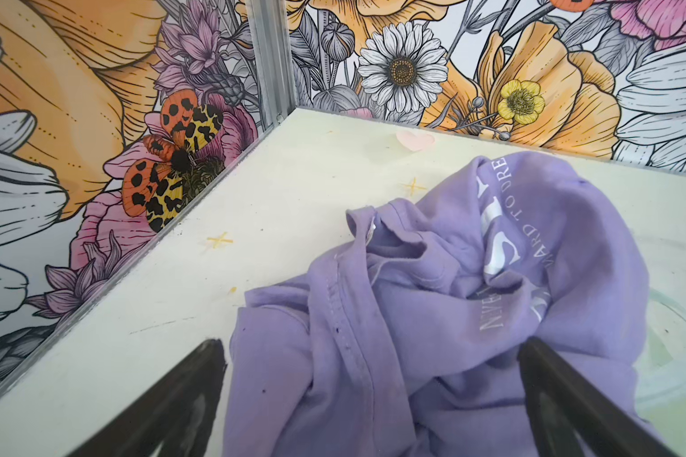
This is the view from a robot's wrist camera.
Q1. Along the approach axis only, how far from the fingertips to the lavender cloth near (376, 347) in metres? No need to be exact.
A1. 0.03 m

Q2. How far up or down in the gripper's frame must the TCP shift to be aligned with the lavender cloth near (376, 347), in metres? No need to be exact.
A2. down: 0.03 m

